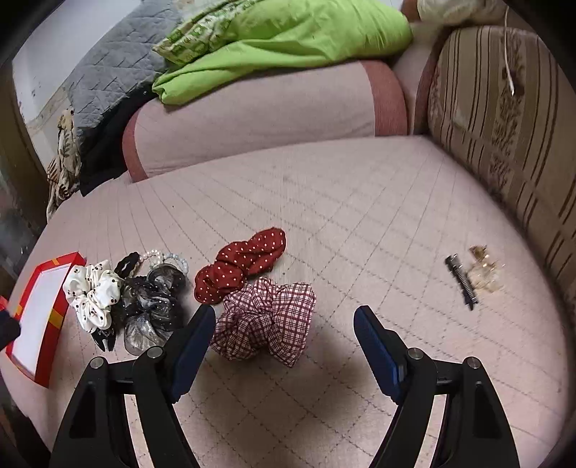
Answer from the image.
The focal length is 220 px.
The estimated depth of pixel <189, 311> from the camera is 21.4 cm.
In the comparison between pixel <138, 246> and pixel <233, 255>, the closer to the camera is pixel <233, 255>.
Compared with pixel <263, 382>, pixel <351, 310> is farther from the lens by 3.0 cm.
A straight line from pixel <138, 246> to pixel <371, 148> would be 46.3 cm long.
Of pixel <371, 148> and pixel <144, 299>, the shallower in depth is pixel <144, 299>.
